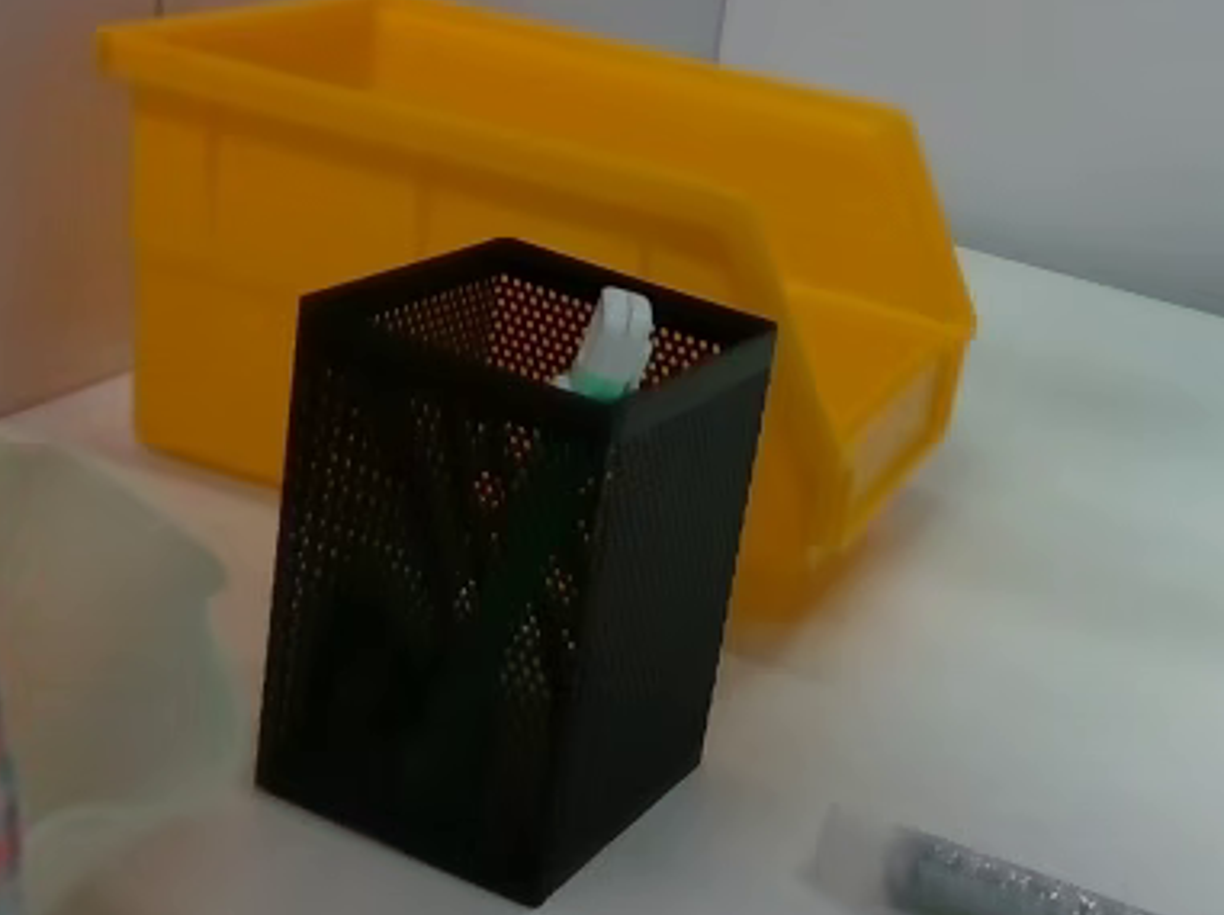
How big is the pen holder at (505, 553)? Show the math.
Physical span ≈ 13.3 cm
Edges: (441, 869), (551, 256)
Span in pixels = √((551 − 441)² + (869 − 256)²) = 623 px
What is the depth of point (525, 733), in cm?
38.1
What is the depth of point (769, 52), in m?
0.97
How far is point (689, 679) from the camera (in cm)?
42.9
